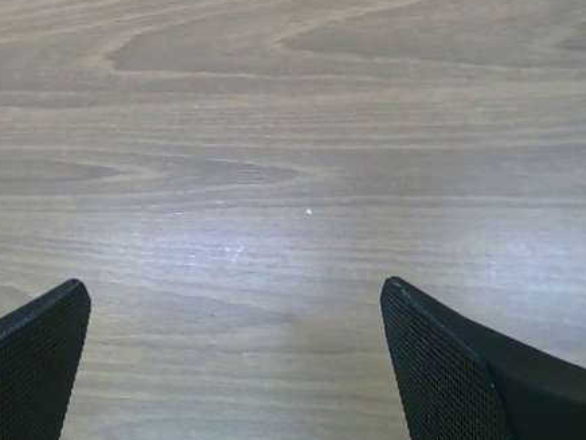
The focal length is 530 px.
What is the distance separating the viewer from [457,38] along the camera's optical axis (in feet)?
0.868

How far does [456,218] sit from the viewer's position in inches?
9.95

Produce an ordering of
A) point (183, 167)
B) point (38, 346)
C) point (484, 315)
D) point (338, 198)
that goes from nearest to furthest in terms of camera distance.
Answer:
point (38, 346), point (484, 315), point (338, 198), point (183, 167)

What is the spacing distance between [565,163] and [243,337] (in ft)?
0.561

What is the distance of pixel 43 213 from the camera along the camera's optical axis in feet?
0.998

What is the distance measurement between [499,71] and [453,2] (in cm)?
4.3

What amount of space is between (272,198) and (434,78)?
100mm

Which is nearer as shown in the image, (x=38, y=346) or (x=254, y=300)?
(x=38, y=346)

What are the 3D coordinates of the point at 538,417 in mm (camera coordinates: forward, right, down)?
(71, 32, 26)

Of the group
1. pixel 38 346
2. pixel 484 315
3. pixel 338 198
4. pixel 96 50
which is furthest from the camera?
pixel 96 50

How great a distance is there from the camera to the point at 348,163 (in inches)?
10.54

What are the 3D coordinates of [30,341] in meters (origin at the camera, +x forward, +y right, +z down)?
(0.109, -0.056, 0.026)

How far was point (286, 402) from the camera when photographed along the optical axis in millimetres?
258

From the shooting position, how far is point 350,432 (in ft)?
0.818

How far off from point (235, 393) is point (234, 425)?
16mm

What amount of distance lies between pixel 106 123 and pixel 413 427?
9.78 inches

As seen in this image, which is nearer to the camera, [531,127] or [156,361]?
[531,127]

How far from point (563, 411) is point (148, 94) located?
27.8 centimetres

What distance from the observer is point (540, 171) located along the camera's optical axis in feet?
0.812

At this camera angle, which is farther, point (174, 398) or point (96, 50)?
point (96, 50)

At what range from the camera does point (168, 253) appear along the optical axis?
0.283 metres

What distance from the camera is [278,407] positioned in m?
0.258

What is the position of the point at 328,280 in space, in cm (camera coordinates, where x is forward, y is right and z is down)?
(26.2, 1.7, 3.0)
